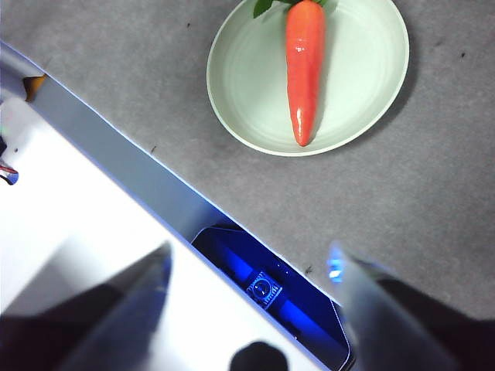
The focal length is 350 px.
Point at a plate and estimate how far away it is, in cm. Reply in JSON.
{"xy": [366, 42], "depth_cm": 34.9}
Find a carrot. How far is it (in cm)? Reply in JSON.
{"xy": [305, 28], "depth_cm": 33.1}
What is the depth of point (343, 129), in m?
0.332
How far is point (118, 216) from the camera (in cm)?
41.2
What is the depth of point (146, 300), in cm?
10.3
